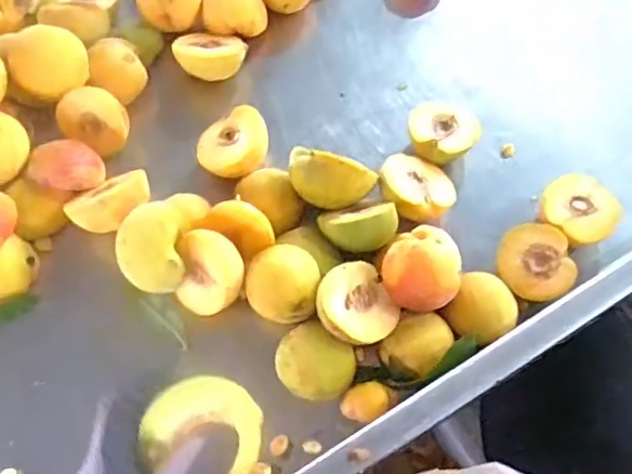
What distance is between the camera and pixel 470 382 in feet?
1.30

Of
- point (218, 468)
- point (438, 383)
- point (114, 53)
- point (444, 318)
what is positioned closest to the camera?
point (218, 468)

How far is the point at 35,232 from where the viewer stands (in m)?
0.48

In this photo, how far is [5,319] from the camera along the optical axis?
1.522 ft

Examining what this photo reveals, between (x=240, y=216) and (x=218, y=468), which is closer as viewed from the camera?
(x=218, y=468)

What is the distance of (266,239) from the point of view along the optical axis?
45.4cm

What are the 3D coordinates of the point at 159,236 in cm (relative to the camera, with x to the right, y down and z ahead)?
(-11.1, 0.0, 43.1)

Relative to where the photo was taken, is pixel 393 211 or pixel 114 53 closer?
pixel 393 211

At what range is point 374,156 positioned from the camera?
526 millimetres

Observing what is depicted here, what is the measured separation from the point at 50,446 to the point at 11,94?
0.962 ft

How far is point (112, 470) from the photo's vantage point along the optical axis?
295 millimetres

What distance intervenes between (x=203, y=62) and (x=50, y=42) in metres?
0.12

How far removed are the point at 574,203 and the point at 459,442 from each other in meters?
0.23

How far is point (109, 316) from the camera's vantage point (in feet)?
1.52

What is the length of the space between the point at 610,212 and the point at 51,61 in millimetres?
462

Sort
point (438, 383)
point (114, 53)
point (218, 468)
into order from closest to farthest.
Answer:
point (218, 468) < point (438, 383) < point (114, 53)

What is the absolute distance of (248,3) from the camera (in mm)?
562

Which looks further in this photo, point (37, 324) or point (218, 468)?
point (37, 324)

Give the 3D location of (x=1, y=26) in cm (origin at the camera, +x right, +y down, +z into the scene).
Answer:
(-28.3, -18.9, 54.6)

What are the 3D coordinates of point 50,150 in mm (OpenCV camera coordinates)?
(-211, -68, 481)

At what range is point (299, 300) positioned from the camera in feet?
1.41

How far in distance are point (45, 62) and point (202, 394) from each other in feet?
1.06

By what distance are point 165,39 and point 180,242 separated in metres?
0.23
